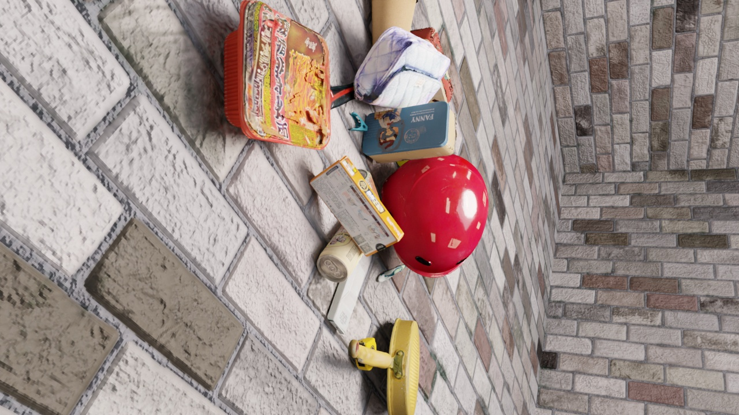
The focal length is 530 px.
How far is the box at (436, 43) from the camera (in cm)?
110.3
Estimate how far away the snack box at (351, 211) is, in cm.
82.0
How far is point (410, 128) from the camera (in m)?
0.929
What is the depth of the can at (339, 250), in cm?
87.1
